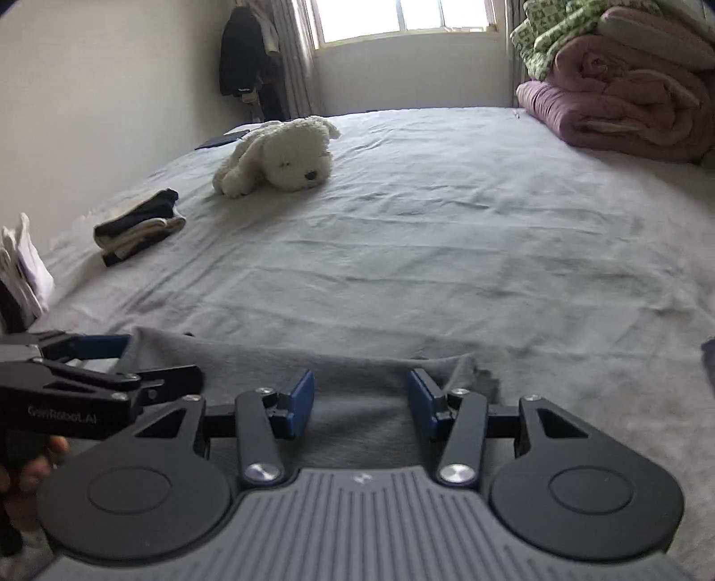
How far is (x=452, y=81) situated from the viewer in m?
1.901

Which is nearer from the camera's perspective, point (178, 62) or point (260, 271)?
point (260, 271)

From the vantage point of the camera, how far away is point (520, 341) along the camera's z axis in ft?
0.673

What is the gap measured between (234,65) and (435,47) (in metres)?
1.454

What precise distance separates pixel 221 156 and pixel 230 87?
1477mm

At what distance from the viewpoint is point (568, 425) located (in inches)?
2.56

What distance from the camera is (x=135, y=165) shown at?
5.187 ft

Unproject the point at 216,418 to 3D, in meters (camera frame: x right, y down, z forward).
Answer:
(-0.040, 0.034, 0.082)

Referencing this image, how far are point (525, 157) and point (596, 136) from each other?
10.55 inches

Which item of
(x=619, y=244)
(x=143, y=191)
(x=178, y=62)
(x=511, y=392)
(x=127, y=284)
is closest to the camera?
(x=511, y=392)

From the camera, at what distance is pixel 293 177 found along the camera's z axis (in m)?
0.521

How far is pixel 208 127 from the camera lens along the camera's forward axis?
203.0 cm

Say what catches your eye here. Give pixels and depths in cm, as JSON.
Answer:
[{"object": "white plush dog", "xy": [277, 157], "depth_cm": 50.6}]

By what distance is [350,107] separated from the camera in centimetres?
226.8

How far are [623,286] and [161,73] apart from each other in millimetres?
2494

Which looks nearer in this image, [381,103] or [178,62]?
[178,62]

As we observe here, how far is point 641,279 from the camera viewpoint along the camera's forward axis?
227 mm

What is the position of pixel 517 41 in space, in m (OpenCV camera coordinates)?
(0.522, -0.850, 0.770)
